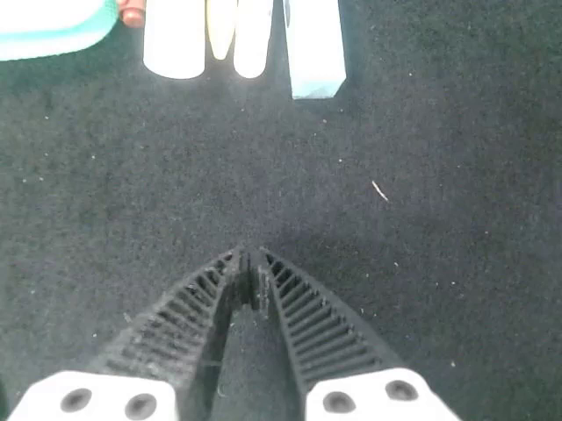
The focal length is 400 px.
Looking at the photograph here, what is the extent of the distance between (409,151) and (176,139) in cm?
8.5

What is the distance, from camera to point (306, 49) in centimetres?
13.0

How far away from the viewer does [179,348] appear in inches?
3.43

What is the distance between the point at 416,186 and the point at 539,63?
2.61 inches

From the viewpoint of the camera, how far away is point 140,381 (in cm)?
7.5

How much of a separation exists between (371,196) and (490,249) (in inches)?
1.82

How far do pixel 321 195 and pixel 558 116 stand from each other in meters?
0.093

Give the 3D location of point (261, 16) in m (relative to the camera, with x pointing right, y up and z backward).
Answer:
(-0.005, 0.063, -0.134)

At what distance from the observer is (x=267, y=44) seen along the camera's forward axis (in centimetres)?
15.0

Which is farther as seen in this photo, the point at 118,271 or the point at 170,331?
the point at 118,271

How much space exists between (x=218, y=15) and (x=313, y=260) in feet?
0.293

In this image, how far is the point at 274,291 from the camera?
0.108 metres

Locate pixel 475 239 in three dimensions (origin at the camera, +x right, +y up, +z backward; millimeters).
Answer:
(71, -13, -144)

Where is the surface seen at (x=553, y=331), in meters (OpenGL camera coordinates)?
(0.098, -0.045, -0.141)

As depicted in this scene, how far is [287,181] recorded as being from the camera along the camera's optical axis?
0.145m

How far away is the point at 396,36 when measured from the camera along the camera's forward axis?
0.150 metres

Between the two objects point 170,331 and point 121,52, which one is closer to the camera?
point 170,331

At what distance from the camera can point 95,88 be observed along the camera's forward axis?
5.79 inches

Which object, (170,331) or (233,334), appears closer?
(170,331)

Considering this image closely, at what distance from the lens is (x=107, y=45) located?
149 mm

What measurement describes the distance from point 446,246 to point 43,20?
0.169 meters
